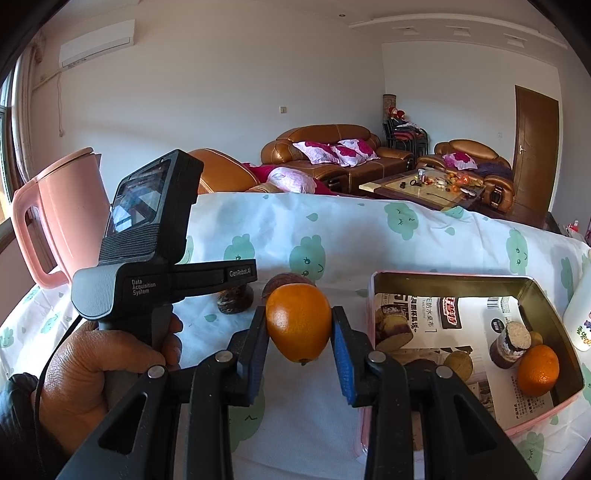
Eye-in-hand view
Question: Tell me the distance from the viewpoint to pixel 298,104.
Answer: about 266.7 centimeters

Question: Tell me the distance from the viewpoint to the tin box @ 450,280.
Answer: about 17.7 centimeters

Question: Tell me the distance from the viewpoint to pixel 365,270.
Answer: about 25.1 centimeters

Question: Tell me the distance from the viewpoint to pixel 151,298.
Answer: about 9.3 centimeters

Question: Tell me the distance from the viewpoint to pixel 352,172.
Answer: about 224.6 centimeters

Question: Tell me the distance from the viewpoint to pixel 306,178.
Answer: about 138.0 centimeters

